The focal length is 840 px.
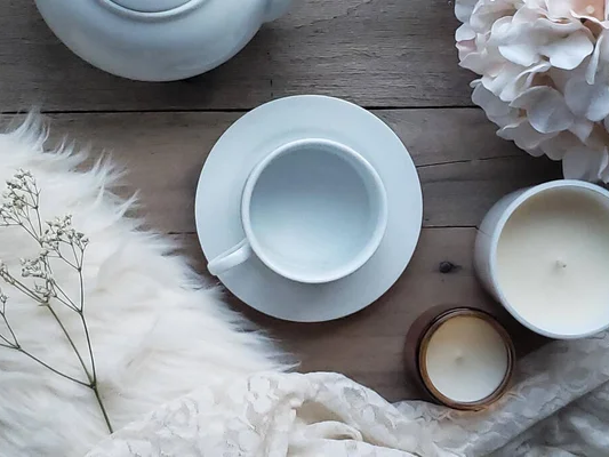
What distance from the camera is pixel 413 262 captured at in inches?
32.4

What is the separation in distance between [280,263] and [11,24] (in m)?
0.34

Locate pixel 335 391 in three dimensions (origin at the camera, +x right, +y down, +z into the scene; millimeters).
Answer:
(28, 149, 772)

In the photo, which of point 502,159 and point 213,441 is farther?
point 502,159

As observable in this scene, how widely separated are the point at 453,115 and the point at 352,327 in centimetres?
23

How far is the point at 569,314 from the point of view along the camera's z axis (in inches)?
30.1

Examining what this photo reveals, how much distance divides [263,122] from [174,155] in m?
0.10

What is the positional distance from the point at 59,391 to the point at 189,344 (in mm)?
116

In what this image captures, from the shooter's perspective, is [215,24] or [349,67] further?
[349,67]

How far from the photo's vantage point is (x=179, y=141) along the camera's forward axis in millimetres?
805

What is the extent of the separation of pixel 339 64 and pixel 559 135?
0.22m

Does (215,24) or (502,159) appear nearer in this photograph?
(215,24)

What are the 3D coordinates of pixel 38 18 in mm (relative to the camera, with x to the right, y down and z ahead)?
(-251, -197, 793)

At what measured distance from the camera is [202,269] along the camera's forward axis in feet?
2.63

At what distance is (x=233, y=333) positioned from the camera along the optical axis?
776 millimetres

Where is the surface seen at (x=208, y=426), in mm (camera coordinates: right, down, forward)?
(-81, 166, 708)

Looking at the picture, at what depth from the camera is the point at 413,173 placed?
789 millimetres

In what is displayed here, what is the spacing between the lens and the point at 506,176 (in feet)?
2.73

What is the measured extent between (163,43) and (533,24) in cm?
30

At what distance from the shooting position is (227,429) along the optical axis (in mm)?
710

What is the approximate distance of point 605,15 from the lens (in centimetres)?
70
